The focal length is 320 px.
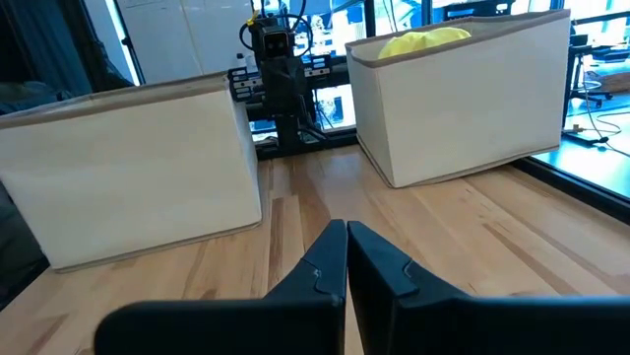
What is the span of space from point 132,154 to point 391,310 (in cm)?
44.5

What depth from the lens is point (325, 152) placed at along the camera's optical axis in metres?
0.76

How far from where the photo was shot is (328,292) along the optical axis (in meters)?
0.06

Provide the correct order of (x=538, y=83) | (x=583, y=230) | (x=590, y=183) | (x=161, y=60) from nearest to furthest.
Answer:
(x=583, y=230)
(x=590, y=183)
(x=538, y=83)
(x=161, y=60)

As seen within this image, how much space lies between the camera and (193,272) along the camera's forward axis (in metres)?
0.40

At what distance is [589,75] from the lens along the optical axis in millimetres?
3600

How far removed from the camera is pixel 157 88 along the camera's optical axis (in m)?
0.66

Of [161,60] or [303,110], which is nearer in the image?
[303,110]

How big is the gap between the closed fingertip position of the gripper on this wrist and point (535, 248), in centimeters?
33.8

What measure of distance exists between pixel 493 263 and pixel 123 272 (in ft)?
1.49

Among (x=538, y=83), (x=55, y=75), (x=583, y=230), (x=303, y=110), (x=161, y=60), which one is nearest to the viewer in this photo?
(x=583, y=230)

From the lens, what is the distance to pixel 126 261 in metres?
0.45

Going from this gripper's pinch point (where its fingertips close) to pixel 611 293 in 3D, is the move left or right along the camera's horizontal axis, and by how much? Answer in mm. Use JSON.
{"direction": "right", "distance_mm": 249}

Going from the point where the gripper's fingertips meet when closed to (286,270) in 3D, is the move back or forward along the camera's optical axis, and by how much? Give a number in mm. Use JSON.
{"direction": "forward", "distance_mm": 267}

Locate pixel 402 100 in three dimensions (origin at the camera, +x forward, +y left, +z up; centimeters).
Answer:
(46.2, -11.8, 11.4)

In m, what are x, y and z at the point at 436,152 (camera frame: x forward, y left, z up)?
(0.510, -0.185, 0.043)

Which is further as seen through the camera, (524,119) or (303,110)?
(303,110)

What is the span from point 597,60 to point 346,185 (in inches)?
175.19

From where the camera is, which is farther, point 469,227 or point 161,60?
point 161,60

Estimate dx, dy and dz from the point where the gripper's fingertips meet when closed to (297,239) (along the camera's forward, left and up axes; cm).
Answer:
(32.6, 4.1, -6.3)

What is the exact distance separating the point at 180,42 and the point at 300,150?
3.16m

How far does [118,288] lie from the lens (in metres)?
0.39

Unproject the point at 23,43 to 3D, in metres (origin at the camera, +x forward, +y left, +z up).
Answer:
(2.460, 2.302, 1.045)

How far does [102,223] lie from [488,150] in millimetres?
602

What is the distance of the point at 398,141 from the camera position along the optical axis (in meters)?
0.49

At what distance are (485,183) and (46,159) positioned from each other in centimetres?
62.3

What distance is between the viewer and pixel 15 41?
247.0 cm
